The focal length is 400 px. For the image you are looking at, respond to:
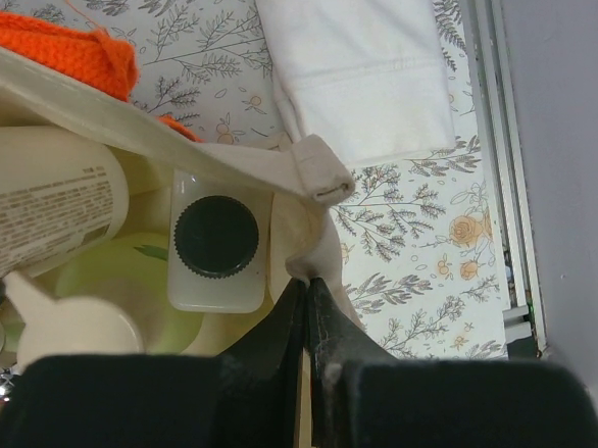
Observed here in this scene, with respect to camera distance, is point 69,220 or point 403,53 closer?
point 69,220

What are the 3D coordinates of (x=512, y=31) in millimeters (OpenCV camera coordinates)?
(223, -201, 410)

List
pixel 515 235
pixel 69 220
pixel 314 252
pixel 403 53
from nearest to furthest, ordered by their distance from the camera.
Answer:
1. pixel 314 252
2. pixel 69 220
3. pixel 403 53
4. pixel 515 235

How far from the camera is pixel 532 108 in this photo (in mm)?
407

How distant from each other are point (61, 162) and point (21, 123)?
24 mm

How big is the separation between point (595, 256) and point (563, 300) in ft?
0.223

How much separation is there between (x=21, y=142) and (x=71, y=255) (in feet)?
0.188

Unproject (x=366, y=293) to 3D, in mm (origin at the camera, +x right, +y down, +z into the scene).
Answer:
(63, 64, 368)

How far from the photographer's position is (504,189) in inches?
15.77

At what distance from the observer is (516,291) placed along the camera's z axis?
16.08 inches

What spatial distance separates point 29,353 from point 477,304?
14.19 inches

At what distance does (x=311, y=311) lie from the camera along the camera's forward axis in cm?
10.9

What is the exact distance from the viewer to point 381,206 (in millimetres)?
364

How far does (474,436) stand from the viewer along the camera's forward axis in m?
0.029

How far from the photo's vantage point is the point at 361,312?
1.207ft

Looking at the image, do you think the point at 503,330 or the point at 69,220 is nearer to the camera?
the point at 69,220

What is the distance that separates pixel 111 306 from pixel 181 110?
0.711 ft

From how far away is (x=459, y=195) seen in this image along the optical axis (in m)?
0.374

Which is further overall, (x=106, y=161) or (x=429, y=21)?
(x=429, y=21)

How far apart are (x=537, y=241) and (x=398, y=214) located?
187 mm

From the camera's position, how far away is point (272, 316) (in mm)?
102

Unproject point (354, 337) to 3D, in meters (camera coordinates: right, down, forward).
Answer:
(0.012, 0.025, 0.088)

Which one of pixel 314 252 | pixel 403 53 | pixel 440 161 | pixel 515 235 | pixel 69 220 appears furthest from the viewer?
pixel 515 235
